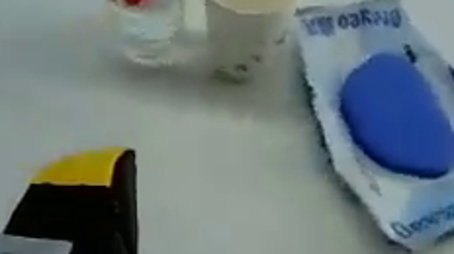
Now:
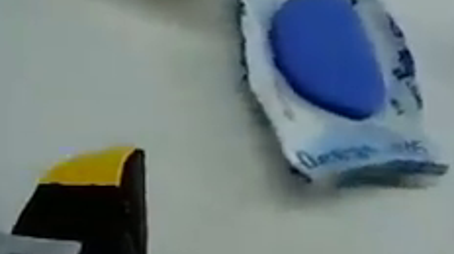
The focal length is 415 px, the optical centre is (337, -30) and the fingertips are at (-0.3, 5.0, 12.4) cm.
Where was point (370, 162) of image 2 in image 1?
out of view
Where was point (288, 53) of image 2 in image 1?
[363, 127]
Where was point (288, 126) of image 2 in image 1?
[378, 200]
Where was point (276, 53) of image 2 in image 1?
[352, 129]
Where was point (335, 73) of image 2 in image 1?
[410, 137]
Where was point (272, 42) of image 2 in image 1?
[346, 118]
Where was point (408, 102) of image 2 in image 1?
out of view
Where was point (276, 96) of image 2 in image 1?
[360, 172]
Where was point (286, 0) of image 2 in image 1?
[350, 73]
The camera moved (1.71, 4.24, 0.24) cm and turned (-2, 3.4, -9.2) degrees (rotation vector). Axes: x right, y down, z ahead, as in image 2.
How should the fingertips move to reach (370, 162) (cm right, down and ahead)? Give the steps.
Same point in image 1: out of view, so can't triangulate
Depth ≈ 20.9 cm
Right of the camera ≈ 1.8 cm
Down from the camera ≈ 10.5 cm
Offset = (right, down, depth) - fingertips = (1.8, 10.5, 20.9) - (-0.3, 5.0, 12.4) = (2.1, 5.5, 8.5) cm
Would closing now pinch that exact spot? no
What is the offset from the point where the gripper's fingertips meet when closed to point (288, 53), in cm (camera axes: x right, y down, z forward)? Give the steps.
Same point in image 1: (363, 127)
Lens distortion: too large to triangulate
Depth ≈ 26.6 cm
Right of the camera ≈ -3.2 cm
Down from the camera ≈ 5.5 cm
Offset = (right, down, depth) - fingertips = (-3.2, 5.5, 26.6) - (-0.3, 5.0, 12.4) = (-2.9, 0.5, 14.2) cm
Would closing now pinch that exact spot? no
